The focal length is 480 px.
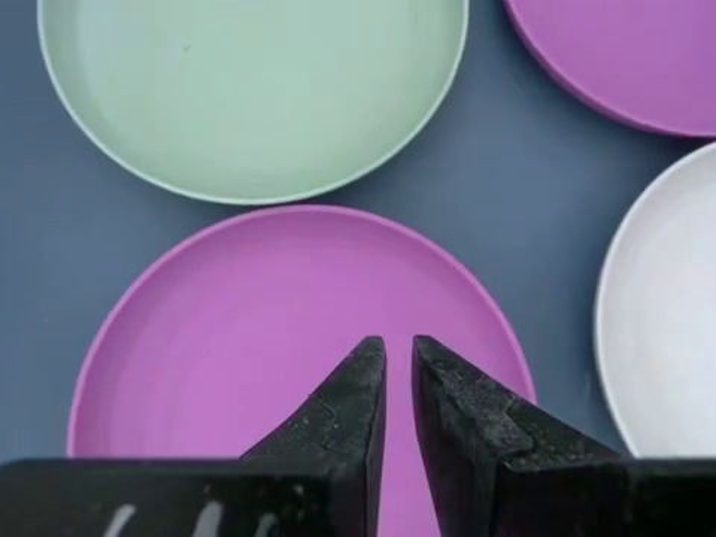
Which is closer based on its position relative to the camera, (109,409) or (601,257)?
(109,409)

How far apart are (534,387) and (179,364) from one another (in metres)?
0.165

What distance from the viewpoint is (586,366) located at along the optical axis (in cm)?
22.7

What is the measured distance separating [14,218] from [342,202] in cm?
15.8

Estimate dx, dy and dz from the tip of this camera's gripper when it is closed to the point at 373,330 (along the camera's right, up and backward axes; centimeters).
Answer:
(-0.4, -0.9, -11.6)

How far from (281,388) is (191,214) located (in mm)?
94

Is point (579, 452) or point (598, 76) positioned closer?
point (579, 452)

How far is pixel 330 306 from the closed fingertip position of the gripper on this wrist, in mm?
120

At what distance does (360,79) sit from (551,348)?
15.9 cm

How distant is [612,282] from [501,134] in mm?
89

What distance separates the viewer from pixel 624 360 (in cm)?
21.7

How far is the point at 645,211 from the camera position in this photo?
0.222 m

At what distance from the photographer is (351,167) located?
220 mm

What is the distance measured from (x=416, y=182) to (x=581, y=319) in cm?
10.3

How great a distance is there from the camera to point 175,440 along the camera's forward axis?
215mm

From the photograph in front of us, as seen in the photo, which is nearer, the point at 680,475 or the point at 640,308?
the point at 680,475

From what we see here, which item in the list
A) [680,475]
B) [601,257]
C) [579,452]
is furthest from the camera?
[601,257]

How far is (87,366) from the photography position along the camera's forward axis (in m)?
0.202

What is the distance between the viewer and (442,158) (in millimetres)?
240

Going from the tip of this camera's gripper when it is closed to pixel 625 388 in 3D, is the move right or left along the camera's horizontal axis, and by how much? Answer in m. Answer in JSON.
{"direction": "right", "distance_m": 0.109}

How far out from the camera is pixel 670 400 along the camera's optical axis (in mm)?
220

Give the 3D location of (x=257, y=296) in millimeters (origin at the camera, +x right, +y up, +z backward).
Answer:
(-47, -13, -226)

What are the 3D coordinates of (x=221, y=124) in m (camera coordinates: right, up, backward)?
(-0.066, 0.069, -0.233)

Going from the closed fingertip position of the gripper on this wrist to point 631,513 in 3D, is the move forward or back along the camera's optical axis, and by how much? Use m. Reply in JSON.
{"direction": "back", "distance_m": 0.074}

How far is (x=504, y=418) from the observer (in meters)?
0.065

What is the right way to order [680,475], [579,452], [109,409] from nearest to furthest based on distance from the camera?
[680,475] → [579,452] → [109,409]

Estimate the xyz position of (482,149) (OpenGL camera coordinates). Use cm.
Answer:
(6.2, 5.9, -24.1)
